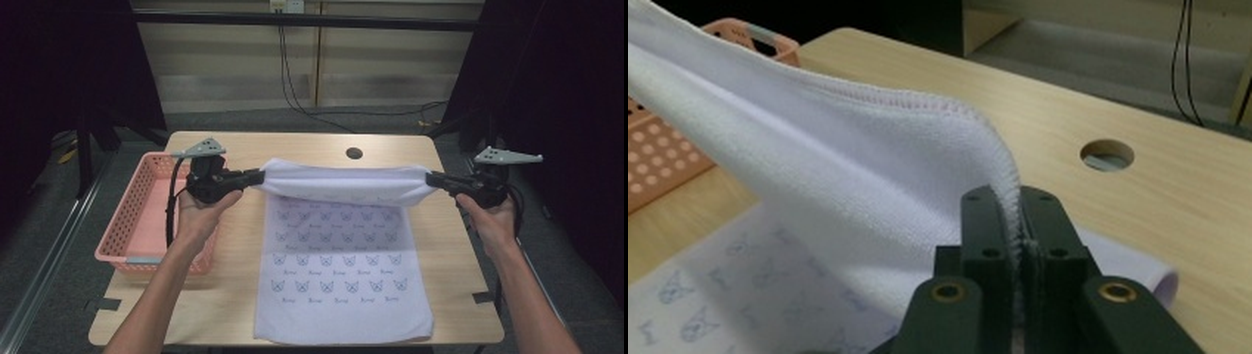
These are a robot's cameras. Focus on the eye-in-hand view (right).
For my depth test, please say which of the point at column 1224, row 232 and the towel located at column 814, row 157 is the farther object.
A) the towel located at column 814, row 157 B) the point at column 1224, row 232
B) the point at column 1224, row 232
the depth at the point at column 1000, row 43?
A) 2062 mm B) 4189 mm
A) 2062 mm
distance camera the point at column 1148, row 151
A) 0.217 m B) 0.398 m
B) 0.398 m
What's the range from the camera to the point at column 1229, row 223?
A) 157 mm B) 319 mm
B) 319 mm
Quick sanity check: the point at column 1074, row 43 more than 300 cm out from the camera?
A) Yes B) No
B) No
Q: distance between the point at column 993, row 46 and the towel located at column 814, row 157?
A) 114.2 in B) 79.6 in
B) 79.6 in
